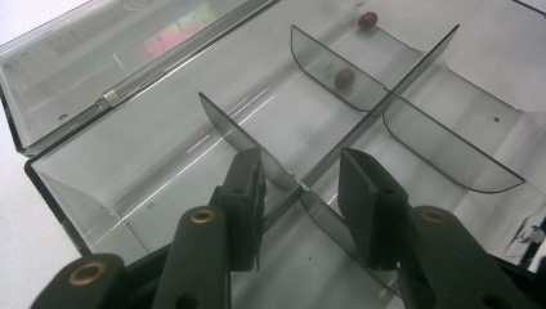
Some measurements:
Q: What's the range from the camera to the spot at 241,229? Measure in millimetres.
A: 66 millimetres
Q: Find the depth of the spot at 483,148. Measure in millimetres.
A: 137 millimetres
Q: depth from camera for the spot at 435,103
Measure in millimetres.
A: 148 millimetres
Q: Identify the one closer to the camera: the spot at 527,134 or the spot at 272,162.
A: The spot at 272,162
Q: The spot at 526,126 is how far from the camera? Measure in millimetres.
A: 142 millimetres
